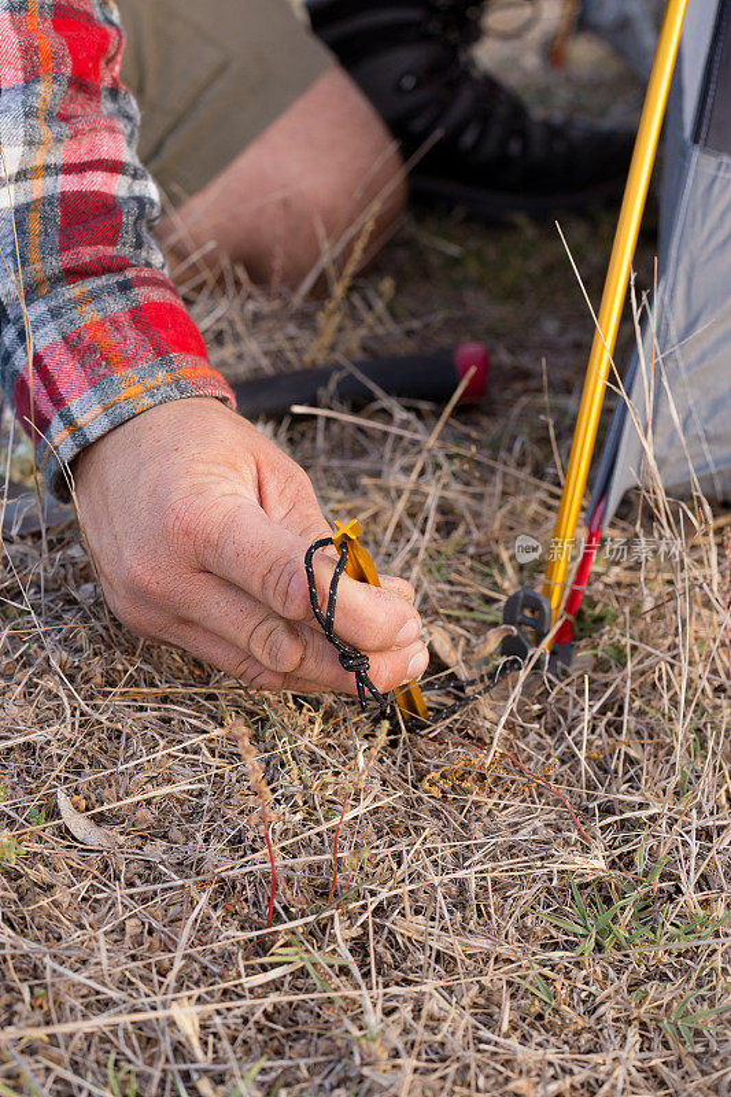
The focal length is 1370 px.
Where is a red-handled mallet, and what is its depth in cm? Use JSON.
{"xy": [375, 370], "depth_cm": 77.8}
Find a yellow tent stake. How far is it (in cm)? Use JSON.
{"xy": [370, 576], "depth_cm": 50.1}
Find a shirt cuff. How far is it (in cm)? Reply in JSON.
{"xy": [113, 377], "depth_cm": 53.9}
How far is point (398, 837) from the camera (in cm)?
52.3
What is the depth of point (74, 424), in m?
0.540
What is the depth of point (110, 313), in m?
0.550
